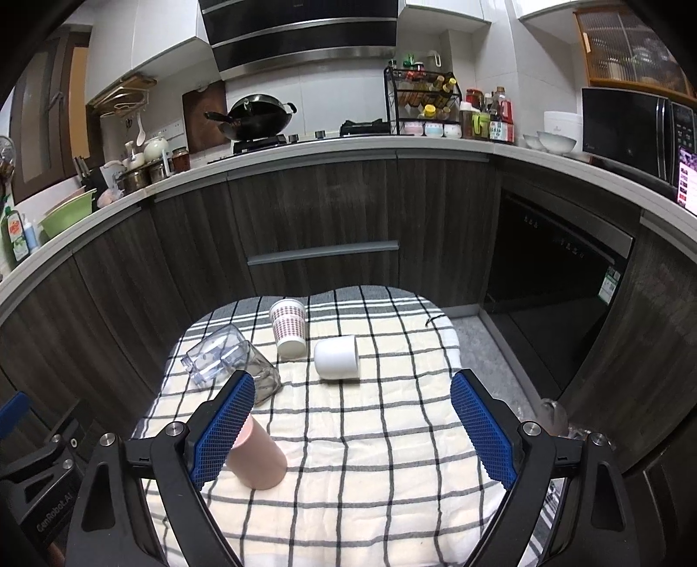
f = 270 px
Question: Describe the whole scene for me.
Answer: It's a kitchen with dark wood-look lower cabinets and a pale counter running around the back, holding a wok, a rack of bottles and a microwave. In front is a table with a checked cloth, and on it are a few cups and a clear plastic container lying on its side. Black gripper parts with blue textured pads are visible at the near edge.

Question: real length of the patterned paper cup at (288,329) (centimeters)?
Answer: approx. 11.7 cm

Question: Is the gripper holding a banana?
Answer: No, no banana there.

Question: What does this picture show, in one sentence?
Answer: A robot gripper's view of a kitchen, with cups and a clear container on a cloth-covered table.

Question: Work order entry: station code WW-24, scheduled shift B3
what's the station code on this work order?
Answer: The station code is WW-24.

